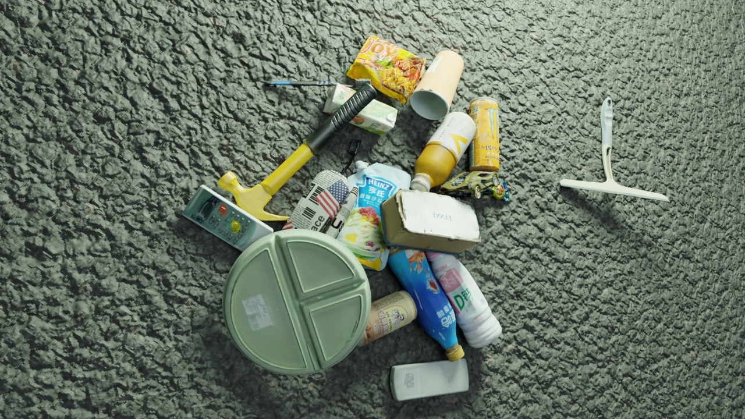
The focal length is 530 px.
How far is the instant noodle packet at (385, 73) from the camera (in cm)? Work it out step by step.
Edges: (357, 54), (417, 82)
True size across the line of sight: about 12.3 cm
Apparent size = sqrt((417 - 357)^2 + (82 - 54)^2) = 66 px
Depth = focal length * true size / apparent size = 530 * 12.3 / 66 = 98.8 cm
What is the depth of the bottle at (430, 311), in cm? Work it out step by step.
Edges: (399, 248), (458, 360)
True size across the line of sight: about 22.1 cm
Apparent size = sqrt((458 - 399)^2 + (360 - 248)^2) = 127 px
Depth = focal length * true size / apparent size = 530 * 22.1 / 127 = 92.2 cm
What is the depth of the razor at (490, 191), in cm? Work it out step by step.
Edges: (454, 192), (510, 196)
True size across the line of sight: about 10.9 cm
Apparent size = sqrt((510 - 454)^2 + (196 - 192)^2) = 56 px
Depth = focal length * true size / apparent size = 530 * 10.9 / 56 = 103.2 cm
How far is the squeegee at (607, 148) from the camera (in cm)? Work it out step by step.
Edges: (606, 98), (668, 201)
True size across the line of sight: about 27.2 cm
Apparent size = sqrt((668 - 606)^2 + (201 - 98)^2) = 120 px
Depth = focal length * true size / apparent size = 530 * 27.2 / 120 = 120.1 cm
